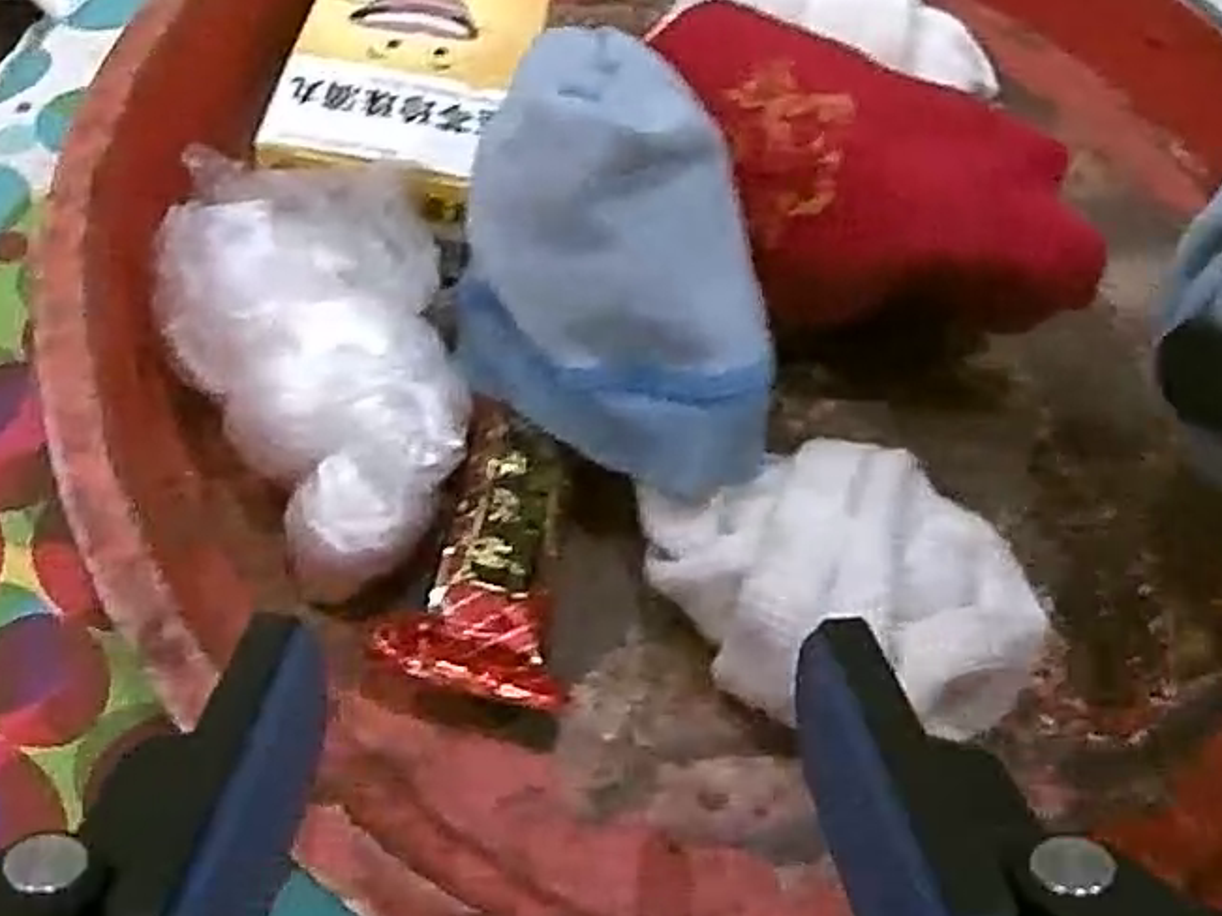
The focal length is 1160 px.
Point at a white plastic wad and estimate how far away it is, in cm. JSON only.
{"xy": [316, 348], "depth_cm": 17.8}
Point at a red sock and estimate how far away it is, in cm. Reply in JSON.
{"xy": [879, 179], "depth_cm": 20.4}
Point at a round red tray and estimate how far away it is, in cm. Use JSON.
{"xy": [100, 348], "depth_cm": 17.6}
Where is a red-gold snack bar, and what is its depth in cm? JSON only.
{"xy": [485, 577], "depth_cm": 17.8}
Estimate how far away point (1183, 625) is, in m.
0.212
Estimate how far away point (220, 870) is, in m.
0.077
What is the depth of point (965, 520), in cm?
18.2
